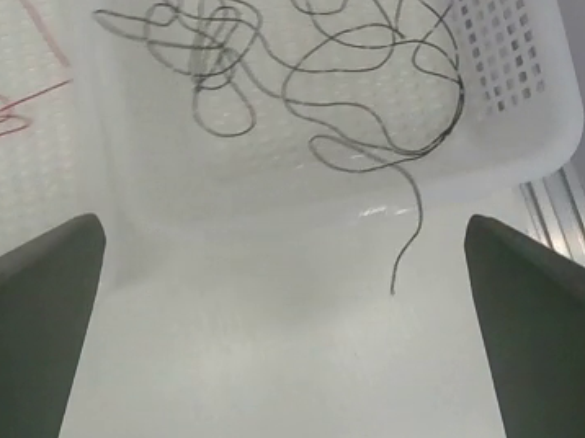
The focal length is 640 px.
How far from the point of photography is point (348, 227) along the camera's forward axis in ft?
1.496

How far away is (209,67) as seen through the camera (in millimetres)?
456

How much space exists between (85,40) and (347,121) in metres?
0.189

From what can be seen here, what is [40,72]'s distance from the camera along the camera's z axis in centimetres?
45.8

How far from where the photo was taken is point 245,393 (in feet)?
1.469

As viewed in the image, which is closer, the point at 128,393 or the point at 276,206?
the point at 276,206

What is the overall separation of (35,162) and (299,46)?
20.9cm

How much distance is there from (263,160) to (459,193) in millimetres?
152

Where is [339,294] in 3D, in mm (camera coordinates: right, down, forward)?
(32, 52, 453)

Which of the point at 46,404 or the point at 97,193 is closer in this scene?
the point at 46,404

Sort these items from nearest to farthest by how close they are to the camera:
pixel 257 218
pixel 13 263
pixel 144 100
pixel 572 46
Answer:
pixel 13 263 → pixel 257 218 → pixel 144 100 → pixel 572 46

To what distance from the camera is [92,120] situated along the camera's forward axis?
36.1 cm

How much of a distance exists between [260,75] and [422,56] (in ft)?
0.391

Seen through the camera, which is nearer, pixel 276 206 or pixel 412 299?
pixel 276 206

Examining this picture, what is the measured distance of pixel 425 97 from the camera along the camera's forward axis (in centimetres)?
45.7

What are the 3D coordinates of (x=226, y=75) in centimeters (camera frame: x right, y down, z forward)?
(-4.8, -10.4, 45.6)

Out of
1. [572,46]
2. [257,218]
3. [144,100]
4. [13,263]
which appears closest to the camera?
[13,263]

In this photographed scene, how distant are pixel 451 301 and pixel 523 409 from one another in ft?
1.121

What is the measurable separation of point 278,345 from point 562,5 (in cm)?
31.2

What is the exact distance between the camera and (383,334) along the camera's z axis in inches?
17.77

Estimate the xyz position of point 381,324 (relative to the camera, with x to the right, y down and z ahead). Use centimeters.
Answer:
(6.2, 7.2, 45.2)

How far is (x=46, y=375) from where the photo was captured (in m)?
0.121

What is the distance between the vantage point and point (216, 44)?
0.458 meters
